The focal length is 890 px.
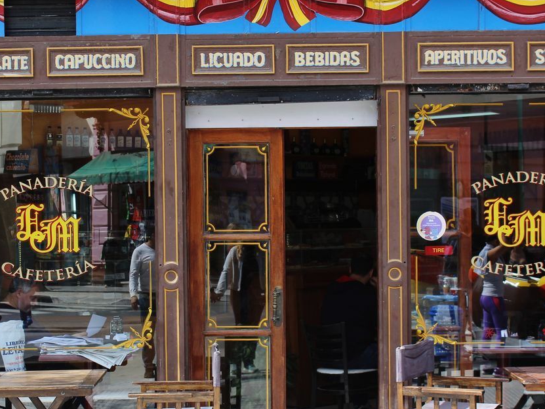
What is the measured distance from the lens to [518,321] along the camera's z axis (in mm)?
6669

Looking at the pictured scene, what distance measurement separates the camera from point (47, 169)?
6.54 meters

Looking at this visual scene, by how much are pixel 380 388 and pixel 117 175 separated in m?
2.46

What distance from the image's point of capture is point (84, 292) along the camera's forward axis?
6.56 m

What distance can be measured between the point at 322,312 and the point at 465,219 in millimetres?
1951

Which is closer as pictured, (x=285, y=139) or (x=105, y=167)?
(x=105, y=167)

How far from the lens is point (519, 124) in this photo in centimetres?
666

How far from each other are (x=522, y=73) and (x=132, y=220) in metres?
3.01

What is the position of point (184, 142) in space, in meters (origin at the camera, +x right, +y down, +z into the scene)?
(-0.64, -0.45, 6.45)

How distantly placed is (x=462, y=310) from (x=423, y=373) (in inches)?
26.6

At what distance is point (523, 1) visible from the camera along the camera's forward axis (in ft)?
21.4

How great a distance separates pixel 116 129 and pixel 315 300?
10.4ft

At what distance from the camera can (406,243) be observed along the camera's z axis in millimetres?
6435

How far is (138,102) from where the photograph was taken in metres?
6.57

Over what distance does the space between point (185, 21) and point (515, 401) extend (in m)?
3.66

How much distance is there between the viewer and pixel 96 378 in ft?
19.8

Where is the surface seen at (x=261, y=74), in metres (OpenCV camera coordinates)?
(-0.08, -0.93, 6.41)

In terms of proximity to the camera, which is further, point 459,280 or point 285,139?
point 285,139

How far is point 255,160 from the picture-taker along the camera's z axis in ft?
21.7

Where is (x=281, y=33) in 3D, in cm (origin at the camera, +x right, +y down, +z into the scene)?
(6, -122, 641)

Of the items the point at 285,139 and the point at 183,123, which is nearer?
the point at 183,123
